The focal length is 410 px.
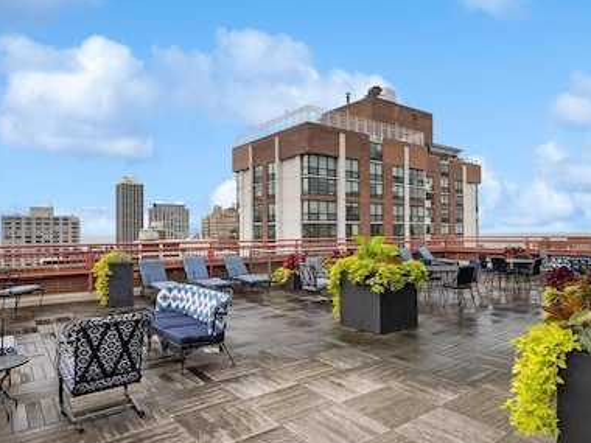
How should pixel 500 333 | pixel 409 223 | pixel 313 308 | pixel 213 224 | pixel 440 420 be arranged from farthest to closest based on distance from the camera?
pixel 213 224, pixel 409 223, pixel 313 308, pixel 500 333, pixel 440 420

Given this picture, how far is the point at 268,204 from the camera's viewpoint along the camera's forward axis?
33715mm

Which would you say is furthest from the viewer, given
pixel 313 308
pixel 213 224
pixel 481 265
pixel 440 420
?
pixel 213 224

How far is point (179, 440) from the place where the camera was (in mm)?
3028

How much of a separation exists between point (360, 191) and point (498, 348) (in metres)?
28.7

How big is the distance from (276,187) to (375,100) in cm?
1554

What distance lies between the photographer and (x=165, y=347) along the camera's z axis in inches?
207

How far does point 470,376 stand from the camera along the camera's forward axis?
3999mm

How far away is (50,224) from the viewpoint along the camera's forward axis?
48.3 metres

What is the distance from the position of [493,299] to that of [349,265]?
13.5 feet

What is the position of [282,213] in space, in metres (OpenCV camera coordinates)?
(-0.84, -0.58, 32.30)

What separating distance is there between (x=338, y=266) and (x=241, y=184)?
3087cm

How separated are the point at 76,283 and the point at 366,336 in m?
6.92

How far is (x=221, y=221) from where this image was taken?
186 feet

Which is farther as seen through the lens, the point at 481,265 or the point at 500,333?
the point at 481,265

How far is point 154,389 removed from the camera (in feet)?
13.4

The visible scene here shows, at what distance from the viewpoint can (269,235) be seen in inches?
1356

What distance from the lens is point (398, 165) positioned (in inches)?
1397

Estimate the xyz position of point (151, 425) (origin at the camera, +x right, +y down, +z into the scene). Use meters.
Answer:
(-1.10, 1.59, 3.31)

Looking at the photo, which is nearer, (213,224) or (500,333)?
(500,333)

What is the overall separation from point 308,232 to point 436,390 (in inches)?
1102

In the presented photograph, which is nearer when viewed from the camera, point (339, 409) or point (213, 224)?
point (339, 409)

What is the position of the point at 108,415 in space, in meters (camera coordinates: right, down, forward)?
(-1.52, 1.61, 3.54)
